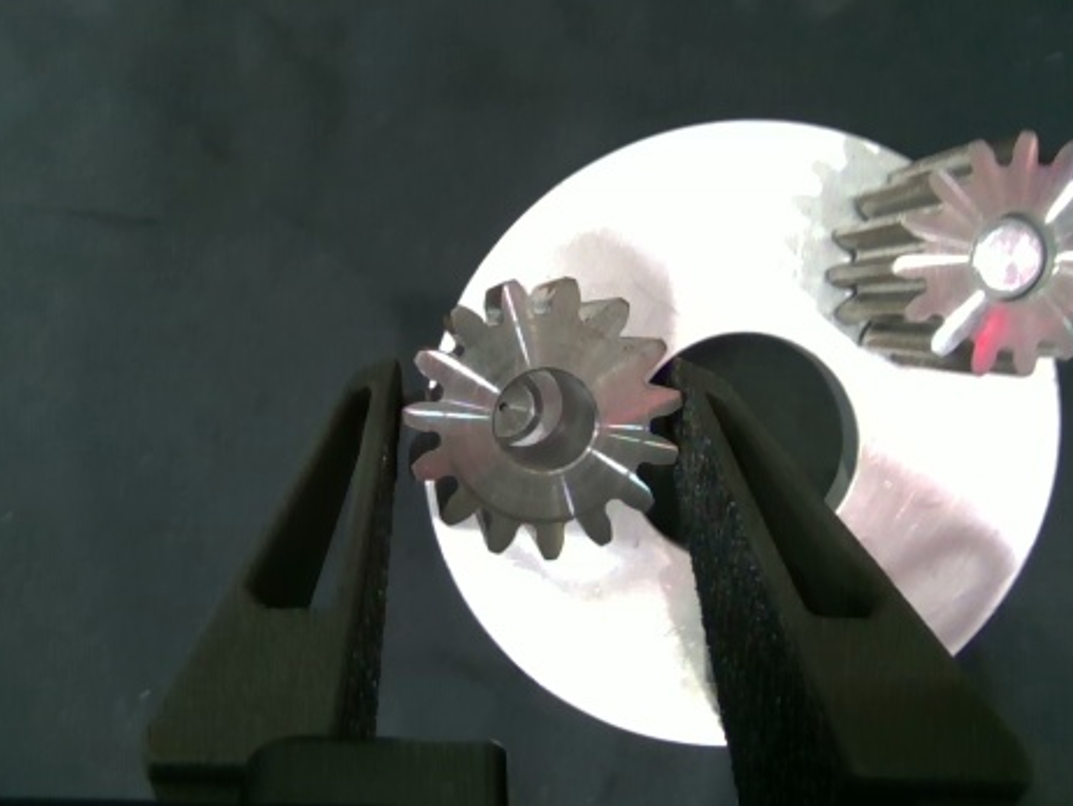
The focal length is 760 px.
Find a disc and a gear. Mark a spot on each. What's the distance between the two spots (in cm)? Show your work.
Disc: pixel (688, 226), depth ≈ 15.1 cm
Gear: pixel (544, 405), depth ≈ 11.2 cm
Gap across the image ≈ 4.9 cm
Depth gap = 15.1 - 11.2 = 3.9 cm
Distance = √(gap across the image² + depth gap²) = √(4.9² + 3.9²) = 6.3 cm
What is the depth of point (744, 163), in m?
0.149
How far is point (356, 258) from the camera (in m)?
0.163
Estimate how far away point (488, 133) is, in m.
0.159
